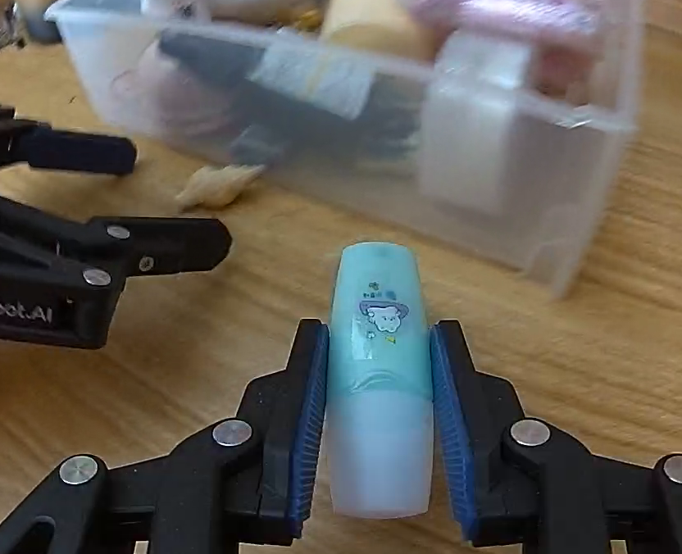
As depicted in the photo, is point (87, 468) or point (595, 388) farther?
point (595, 388)

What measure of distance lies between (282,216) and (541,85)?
11.3 cm

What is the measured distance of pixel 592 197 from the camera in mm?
132

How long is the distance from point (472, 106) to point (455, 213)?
4.9 centimetres

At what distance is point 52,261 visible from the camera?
0.12 m

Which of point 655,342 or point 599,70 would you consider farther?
point 655,342

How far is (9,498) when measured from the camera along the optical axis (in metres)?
0.14

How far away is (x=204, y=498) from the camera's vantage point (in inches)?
2.75

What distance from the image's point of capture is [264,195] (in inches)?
8.44

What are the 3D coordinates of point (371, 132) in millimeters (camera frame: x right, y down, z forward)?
(10, -47, 161)

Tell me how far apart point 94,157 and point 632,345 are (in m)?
0.24

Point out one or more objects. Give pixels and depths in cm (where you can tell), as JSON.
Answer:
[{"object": "clear plastic bin", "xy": [596, 128]}, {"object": "small teal tube", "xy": [379, 349], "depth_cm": 11.8}]

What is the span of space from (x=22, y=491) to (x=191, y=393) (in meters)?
0.07

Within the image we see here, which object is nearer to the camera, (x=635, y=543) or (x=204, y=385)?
(x=635, y=543)

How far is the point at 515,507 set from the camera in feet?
0.23

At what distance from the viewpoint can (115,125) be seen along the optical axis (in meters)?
0.25

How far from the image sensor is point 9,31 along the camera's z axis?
0.35 metres

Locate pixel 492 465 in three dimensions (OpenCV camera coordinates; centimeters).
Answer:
(2.5, 3.2, 7.8)
